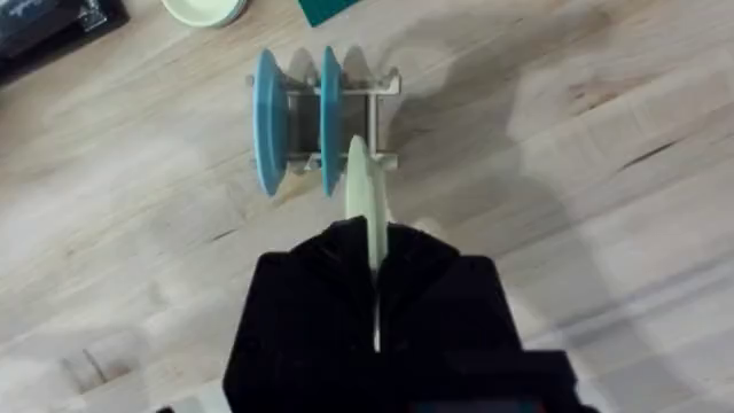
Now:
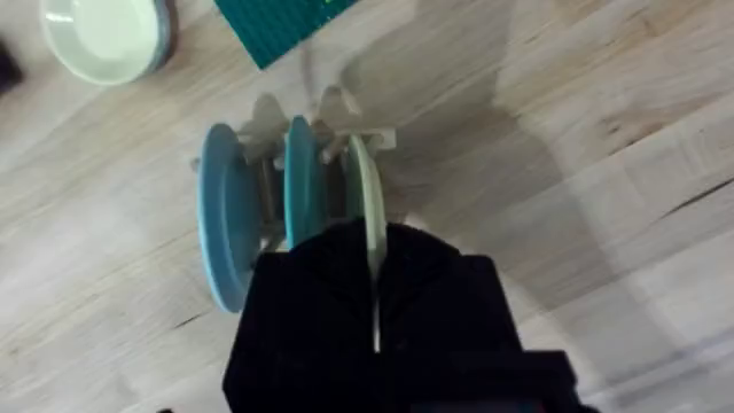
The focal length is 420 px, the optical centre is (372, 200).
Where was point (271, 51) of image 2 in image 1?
[322, 13]
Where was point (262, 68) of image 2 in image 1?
[313, 26]
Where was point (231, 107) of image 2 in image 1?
[284, 54]
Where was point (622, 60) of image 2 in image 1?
[586, 41]
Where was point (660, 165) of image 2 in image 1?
[615, 127]
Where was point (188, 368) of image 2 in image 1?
[215, 278]
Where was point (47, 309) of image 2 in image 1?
[105, 215]
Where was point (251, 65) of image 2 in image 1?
[305, 24]
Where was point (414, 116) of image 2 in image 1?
[425, 73]
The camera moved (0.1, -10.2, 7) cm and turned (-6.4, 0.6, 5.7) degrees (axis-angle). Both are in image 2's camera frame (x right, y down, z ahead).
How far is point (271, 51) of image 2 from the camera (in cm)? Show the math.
Same point in image 1: (322, 13)
Lens distortion: small
Corrected for the turn = (322, 13) rotated by (6.4, -0.6, -5.7) degrees = (293, -40)
Shift in y = -40 - 51 = -91 px
Pixels from centre = -40 - 200 = -240 px
Depth = (focal length × move down - pixels from centre × move ahead) / shift = (420 × (-10.2) - (-240) × 7) / (-91) = (-4284 - (-1680)) / (-91) = -2604 / (-91) = 28.6 cm
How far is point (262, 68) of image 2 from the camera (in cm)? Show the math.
Same point in image 1: (313, 26)
Lens distortion: small
Corrected for the turn = (313, 26) rotated by (6.4, -0.6, -5.7) degrees = (285, -25)
Shift in y = -25 - 68 = -93 px
Pixels from centre = -25 - 200 = -225 px
Depth = (focal length × move down - pixels from centre × move ahead) / shift = (420 × (-10.2) - (-225) × 7) / (-93) = (-4284 - (-1575)) / (-93) = -2709 / (-93) = 29.1 cm
